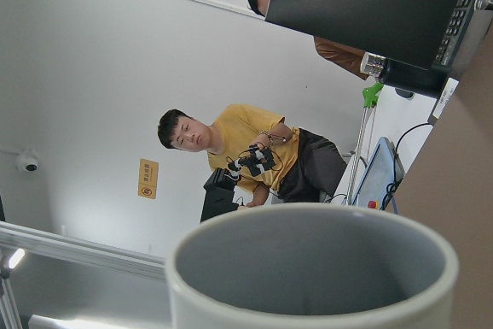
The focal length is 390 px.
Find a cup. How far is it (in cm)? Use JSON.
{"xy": [310, 269], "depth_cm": 15.6}
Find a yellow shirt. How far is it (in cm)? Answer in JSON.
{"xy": [241, 131], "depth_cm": 210.2}
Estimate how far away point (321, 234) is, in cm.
15.4
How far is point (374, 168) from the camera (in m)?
1.227
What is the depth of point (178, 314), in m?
0.103
